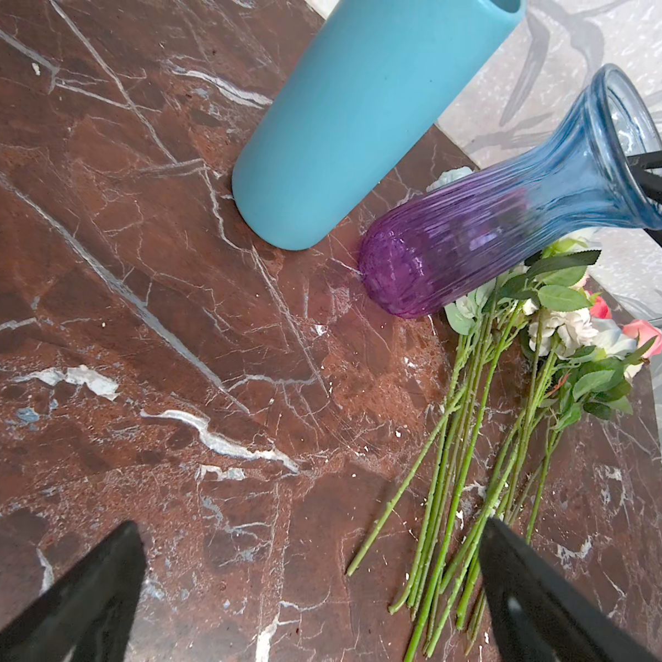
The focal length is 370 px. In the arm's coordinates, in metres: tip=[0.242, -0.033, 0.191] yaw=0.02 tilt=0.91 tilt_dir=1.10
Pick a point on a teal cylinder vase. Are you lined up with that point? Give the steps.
Teal cylinder vase: pixel (361, 126)
Going straight down, the gripper lands at: (158, 491)
Gap right in the picture: about 0.065 m
Gap up in the picture: about 0.194 m
Picture right, in the arm's axes = (cos(yaw), sin(yaw)) = (cos(0.02), sin(0.02)) = (1.000, 0.020)
Picture up, in the arm's axes = (-sin(yaw), cos(yaw)) = (-0.020, 1.000)
Move = gap right * picture right + gap up * picture up = 0.065 * (1.000, 0.020) + 0.194 * (-0.020, 1.000) = (0.061, 0.195) m
Goal = tip + move = (0.242, -0.033) + (0.061, 0.195) = (0.303, 0.162) m
Distance to move = sqrt(0.061^2 + 0.195^2) = 0.204 m
Lined up (within 0.02 m)? 0.204 >= 0.02, so no
